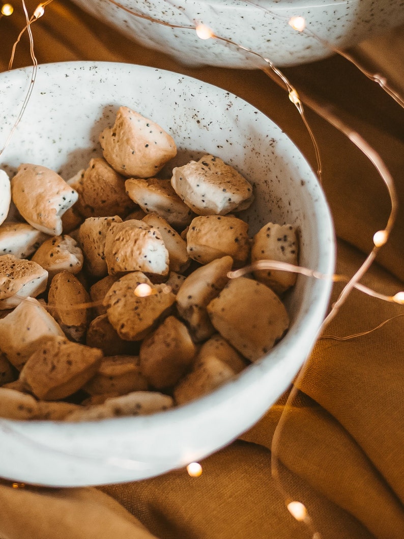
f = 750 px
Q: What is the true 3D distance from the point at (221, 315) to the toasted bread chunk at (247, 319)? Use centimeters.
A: 0.8 centimeters.
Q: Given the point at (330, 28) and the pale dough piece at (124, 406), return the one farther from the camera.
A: The point at (330, 28).
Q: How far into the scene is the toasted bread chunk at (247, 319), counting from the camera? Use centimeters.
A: 22.5 centimeters.
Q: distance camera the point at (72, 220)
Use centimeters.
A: 29.3 centimeters.
